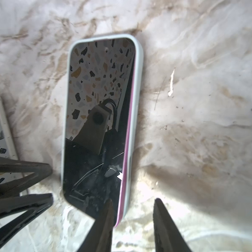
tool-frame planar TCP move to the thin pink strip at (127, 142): Left 0.4cm, then up 2.3cm
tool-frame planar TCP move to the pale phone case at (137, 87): Right 0.4cm, then up 6.2cm
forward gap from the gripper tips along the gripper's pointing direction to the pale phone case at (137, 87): 5.0cm
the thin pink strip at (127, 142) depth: 11.6cm
